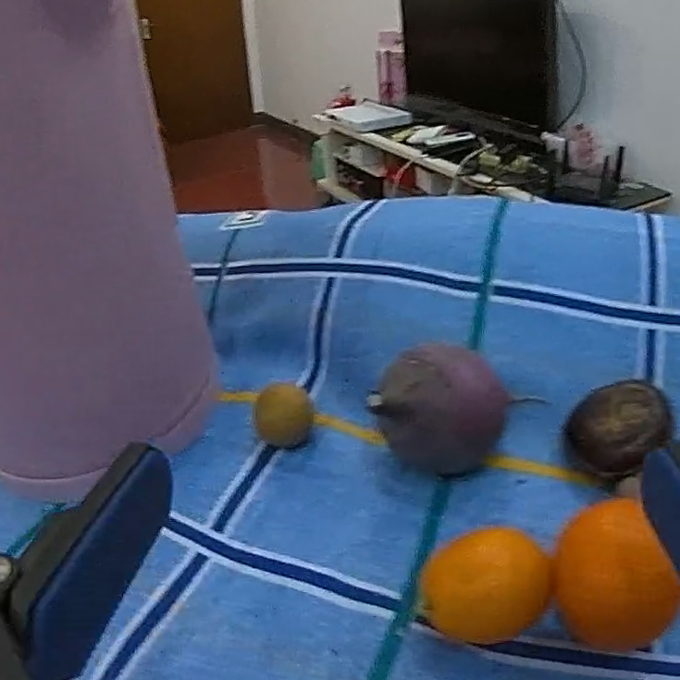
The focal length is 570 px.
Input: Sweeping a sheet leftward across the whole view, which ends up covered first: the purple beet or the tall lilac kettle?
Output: the purple beet
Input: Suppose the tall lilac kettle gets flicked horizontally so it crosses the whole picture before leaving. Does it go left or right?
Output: right
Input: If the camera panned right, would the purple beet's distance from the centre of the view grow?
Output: no
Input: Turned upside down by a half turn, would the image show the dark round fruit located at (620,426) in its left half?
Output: yes
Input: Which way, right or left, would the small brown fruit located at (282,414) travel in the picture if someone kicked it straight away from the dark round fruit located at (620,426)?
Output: left
